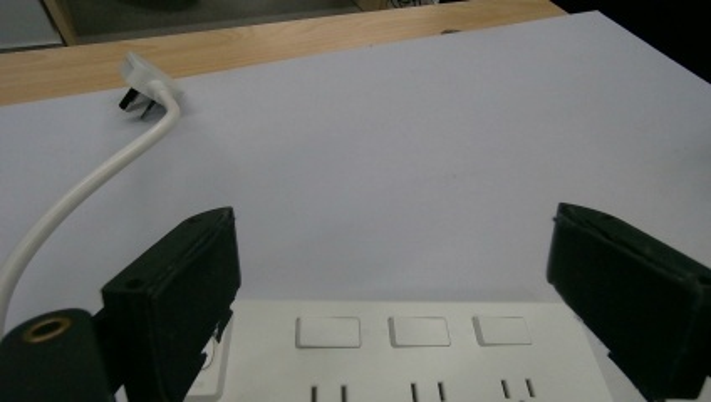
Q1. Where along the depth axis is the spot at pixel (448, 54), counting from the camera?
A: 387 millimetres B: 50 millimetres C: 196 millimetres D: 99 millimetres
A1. A

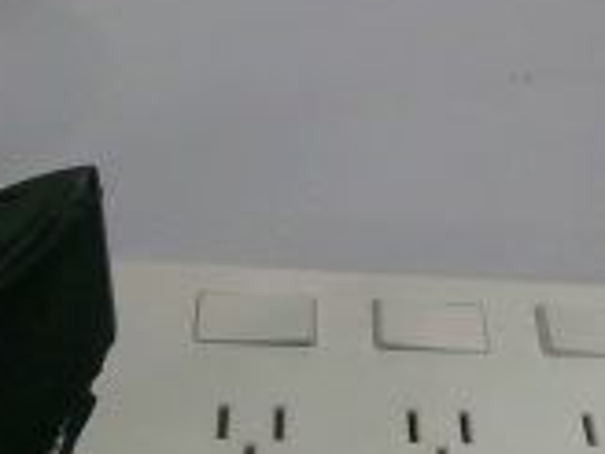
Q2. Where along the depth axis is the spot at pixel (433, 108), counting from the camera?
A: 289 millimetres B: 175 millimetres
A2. A

